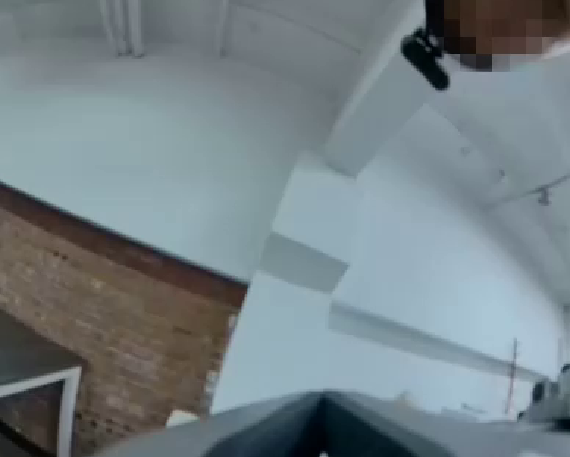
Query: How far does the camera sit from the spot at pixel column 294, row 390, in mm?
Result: 805 mm
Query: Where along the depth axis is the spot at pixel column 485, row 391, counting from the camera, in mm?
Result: 1199 mm
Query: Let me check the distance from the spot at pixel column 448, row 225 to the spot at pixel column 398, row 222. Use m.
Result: 0.620 m
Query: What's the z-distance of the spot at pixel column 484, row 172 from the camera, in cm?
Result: 169.2 cm
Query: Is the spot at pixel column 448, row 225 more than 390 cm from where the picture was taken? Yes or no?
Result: no
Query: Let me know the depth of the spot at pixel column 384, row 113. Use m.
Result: 0.877 m
